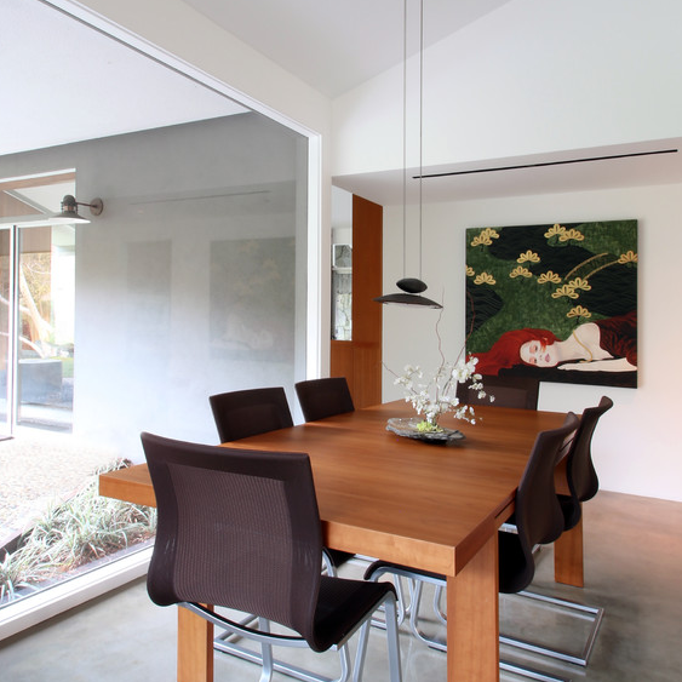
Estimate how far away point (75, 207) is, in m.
2.74
